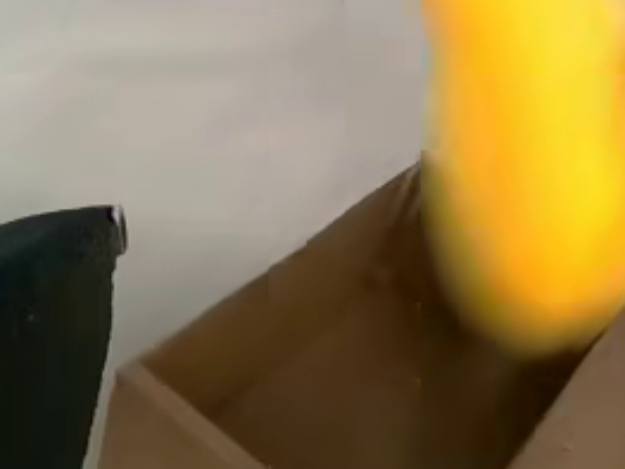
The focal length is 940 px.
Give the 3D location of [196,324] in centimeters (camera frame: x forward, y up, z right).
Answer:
(25.4, -2.4, -3.0)

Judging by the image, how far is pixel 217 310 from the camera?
0.852ft

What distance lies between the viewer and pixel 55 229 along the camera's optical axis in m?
0.094

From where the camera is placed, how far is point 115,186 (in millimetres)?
408

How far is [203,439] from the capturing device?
0.219 metres

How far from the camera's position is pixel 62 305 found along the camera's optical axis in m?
0.088

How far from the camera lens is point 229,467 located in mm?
215

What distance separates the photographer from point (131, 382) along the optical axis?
0.228 meters

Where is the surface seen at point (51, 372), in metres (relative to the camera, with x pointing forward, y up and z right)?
(0.085, -0.012, -0.023)

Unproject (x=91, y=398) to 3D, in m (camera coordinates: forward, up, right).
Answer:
(0.098, -0.016, -0.022)

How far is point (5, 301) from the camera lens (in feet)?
0.246

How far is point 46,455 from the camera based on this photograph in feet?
0.279
